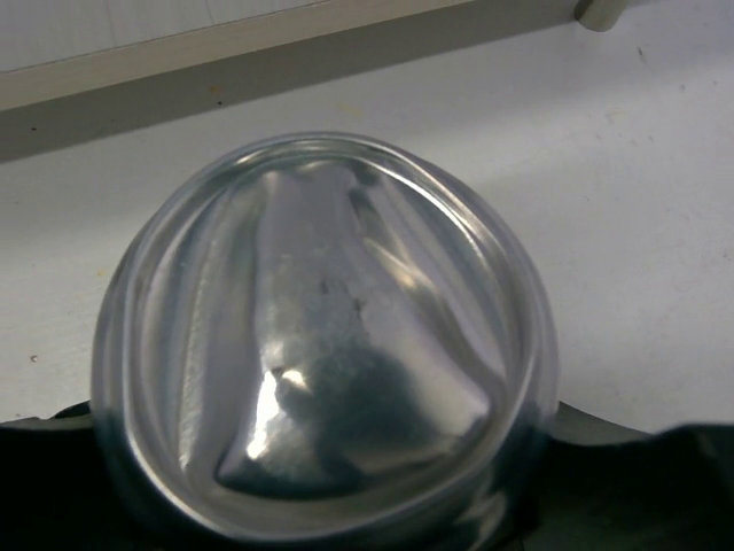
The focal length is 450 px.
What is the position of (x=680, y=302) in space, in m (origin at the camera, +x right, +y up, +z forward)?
(0.149, -0.011, 0.209)

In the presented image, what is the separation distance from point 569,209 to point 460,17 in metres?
0.129

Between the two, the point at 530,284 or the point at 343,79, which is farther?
the point at 343,79

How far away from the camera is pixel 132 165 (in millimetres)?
216

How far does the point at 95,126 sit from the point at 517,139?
0.701 ft

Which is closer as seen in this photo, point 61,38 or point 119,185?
point 61,38

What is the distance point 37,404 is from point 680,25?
38.6 cm

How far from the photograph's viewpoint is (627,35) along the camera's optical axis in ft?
0.846

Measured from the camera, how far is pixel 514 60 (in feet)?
0.813

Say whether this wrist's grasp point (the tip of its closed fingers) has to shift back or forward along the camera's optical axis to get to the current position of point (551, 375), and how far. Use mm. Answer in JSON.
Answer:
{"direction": "forward", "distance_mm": 40}

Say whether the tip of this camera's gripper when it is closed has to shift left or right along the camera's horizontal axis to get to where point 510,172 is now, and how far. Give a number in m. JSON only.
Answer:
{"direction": "right", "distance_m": 0.079}

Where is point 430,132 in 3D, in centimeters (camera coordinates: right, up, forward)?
(3.4, 7.5, 23.0)

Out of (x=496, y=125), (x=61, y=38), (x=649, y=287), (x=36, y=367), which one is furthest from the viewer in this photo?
(x=496, y=125)

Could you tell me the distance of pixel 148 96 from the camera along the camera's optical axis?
228 mm

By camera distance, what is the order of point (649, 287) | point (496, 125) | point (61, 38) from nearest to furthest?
point (61, 38) < point (649, 287) < point (496, 125)

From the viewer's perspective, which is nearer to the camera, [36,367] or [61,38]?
[61,38]

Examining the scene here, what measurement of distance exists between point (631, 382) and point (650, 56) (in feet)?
0.616

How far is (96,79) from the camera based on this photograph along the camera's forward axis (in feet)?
0.551

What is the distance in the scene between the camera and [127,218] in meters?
0.207

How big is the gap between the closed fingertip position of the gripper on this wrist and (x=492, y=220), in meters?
0.101

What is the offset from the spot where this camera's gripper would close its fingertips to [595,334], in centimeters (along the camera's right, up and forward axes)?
(11.1, -0.8, 5.3)

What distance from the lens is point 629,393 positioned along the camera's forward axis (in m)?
0.195

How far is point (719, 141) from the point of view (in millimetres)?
238

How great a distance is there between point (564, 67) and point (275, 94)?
0.160 m

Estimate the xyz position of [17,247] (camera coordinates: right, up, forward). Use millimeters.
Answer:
(-157, 14, 200)

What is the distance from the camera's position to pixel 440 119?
0.765ft

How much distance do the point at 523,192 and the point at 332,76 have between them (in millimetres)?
117
